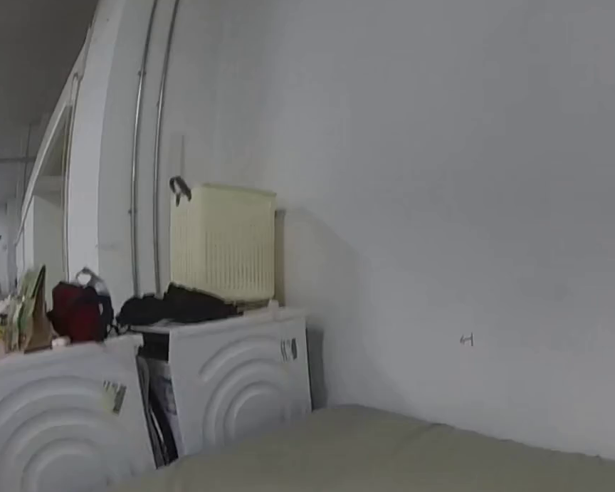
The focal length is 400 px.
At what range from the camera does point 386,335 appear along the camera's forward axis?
54.20 inches

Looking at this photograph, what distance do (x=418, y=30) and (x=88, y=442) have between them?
1.66 m

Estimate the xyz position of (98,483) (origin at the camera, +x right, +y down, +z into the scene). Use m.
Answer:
(-0.601, 0.576, 0.882)

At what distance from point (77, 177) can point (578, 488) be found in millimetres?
2599

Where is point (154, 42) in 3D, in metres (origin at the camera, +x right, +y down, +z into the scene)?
(-0.866, -1.155, 2.035)

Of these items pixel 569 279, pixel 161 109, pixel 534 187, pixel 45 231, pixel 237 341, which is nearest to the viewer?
pixel 569 279

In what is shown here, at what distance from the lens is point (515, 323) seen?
1.03 m

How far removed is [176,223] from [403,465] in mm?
1220

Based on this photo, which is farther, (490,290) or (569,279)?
(490,290)

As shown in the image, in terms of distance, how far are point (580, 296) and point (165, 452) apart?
1281 millimetres

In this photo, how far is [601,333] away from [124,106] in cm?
223.1

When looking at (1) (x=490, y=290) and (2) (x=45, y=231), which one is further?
(2) (x=45, y=231)

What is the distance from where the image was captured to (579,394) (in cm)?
86.2

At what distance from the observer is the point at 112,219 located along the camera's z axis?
187.5 centimetres

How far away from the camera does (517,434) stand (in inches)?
38.47

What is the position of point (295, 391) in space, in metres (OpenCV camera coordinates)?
(-0.053, 0.522, 1.411)

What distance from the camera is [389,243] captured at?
1391mm

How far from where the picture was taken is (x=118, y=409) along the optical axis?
0.97 meters

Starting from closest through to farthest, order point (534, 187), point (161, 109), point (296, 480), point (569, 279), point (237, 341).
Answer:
point (296, 480) < point (569, 279) < point (534, 187) < point (237, 341) < point (161, 109)

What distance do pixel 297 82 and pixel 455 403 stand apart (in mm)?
1508

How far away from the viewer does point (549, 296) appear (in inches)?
38.04

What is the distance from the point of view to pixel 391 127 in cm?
141.8

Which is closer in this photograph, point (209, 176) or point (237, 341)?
point (237, 341)
